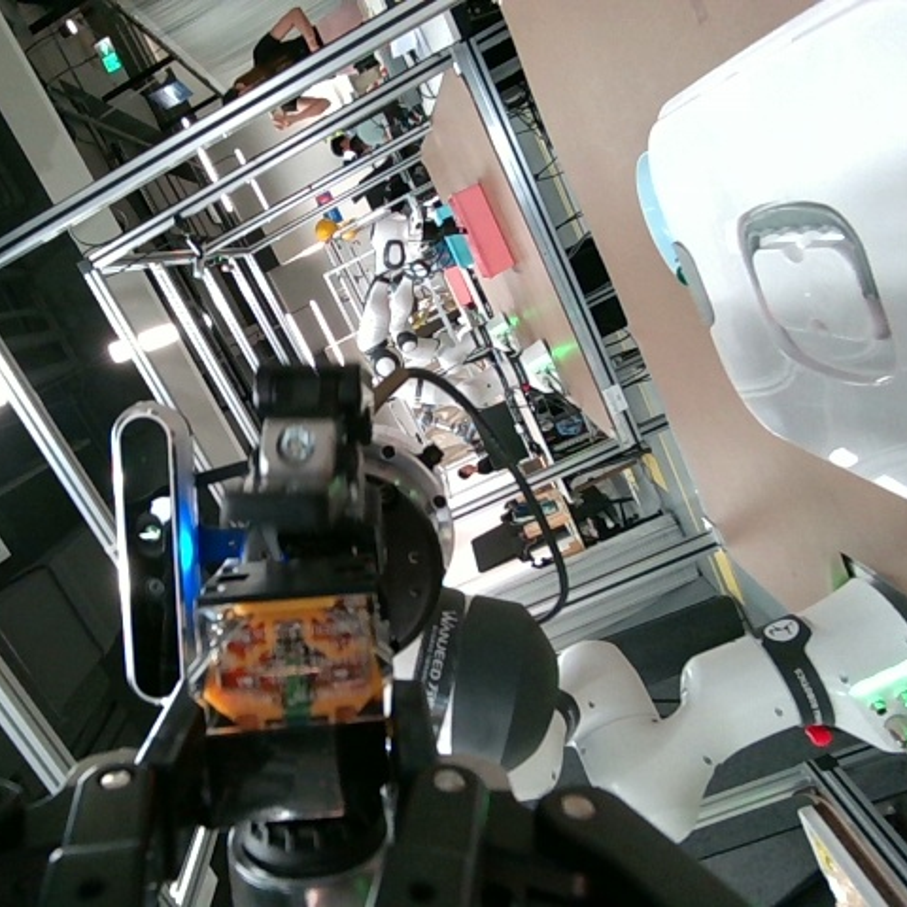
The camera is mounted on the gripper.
Estimate the actual length of the switch seen at (293,662). Report lengths in centimetres. Just the number.
3.2
Set the gripper width for the switch seen at (293,662): how wide is it? Report lengths in centimetres. Just the number.
2.2
